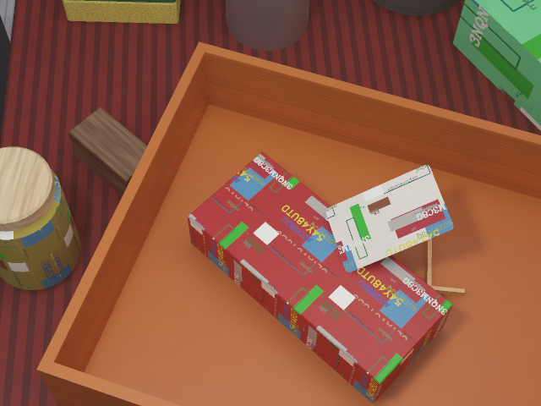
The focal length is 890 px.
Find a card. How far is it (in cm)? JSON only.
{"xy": [389, 218], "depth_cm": 66.1}
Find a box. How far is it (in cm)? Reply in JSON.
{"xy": [313, 278], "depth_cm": 66.1}
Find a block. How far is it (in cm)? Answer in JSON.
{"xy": [107, 149], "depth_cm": 72.7}
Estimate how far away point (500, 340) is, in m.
0.687
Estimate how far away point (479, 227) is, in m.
0.736
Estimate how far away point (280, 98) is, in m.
0.754
